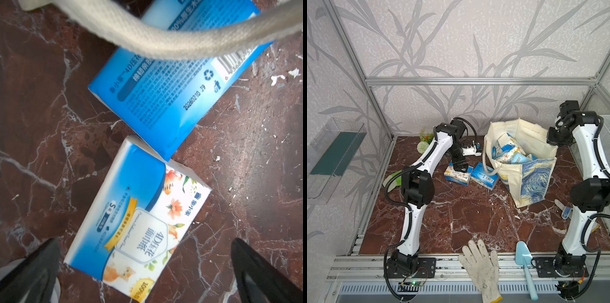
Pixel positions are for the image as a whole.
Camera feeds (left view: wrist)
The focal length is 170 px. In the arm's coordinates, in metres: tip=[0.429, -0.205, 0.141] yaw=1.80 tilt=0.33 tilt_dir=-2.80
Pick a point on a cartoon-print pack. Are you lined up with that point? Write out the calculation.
Cartoon-print pack: pixel (137, 230)
Where the gripper would land: (149, 202)
Gap right in the picture ≈ -0.011 m
Gap up in the picture ≈ -0.026 m
Picture right, in the arm's axes = (cos(yaw), sin(yaw)) = (cos(1.80), sin(1.80)) = (-0.227, 0.974)
Picture up, in the arm's axes = (-sin(yaw), cos(yaw)) = (-0.974, -0.227)
Move = gap right × picture right + gap up × picture up = -0.011 × (-0.227, 0.974) + (-0.026) × (-0.974, -0.227) = (0.028, -0.005) m
New position = tip + move = (0.429, -0.205) + (0.028, -0.005) = (0.457, -0.210) m
Length of the move = √(0.028² + (-0.005)²) = 0.028 m
Lined up (within 0.02 m)? 0.028 ≥ 0.02, so no
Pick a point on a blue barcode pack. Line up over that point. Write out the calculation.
Blue barcode pack: pixel (168, 91)
Where the gripper would land: (149, 202)
Gap right in the picture ≈ 0.015 m
Gap up in the picture ≈ 0.087 m
Picture right, in the arm's axes = (cos(yaw), sin(yaw)) = (cos(1.80), sin(1.80)) = (-0.227, 0.974)
Picture up, in the arm's axes = (-sin(yaw), cos(yaw)) = (-0.974, -0.227)
Move = gap right × picture right + gap up × picture up = 0.015 × (-0.227, 0.974) + 0.087 × (-0.974, -0.227) = (-0.088, -0.005) m
New position = tip + move = (0.429, -0.205) + (-0.088, -0.005) = (0.341, -0.210) m
Length of the move = √((-0.088)² + (-0.005)²) = 0.088 m
Already lined up (within 0.02 m)? 0.088 ≥ 0.02, so no
